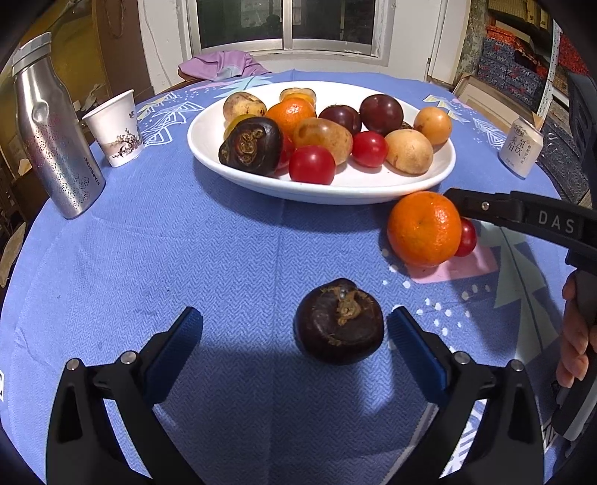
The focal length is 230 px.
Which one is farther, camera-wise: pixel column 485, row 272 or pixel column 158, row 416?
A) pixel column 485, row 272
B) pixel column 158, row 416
A
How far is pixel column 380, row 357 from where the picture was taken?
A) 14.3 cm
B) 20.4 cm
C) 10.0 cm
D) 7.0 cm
C
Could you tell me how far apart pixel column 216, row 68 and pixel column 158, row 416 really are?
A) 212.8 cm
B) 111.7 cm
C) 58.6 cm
B
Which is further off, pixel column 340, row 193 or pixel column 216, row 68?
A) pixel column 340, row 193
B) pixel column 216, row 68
B
